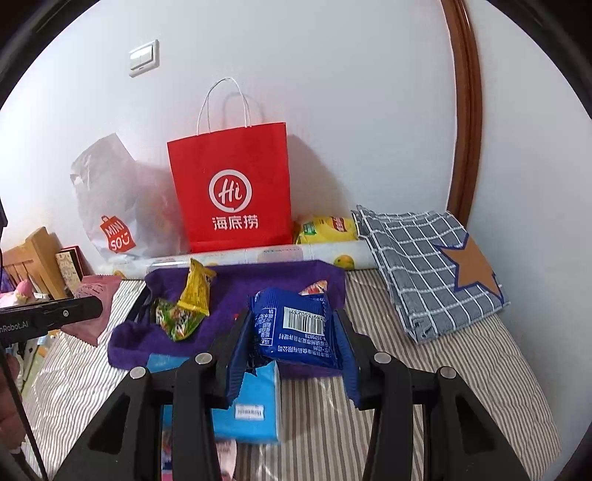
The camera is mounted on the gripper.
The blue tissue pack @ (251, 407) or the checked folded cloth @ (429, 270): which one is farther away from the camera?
the checked folded cloth
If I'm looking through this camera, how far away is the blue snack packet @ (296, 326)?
roughly 4.0 inches
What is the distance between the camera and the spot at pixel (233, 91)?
roughly 15.0 inches
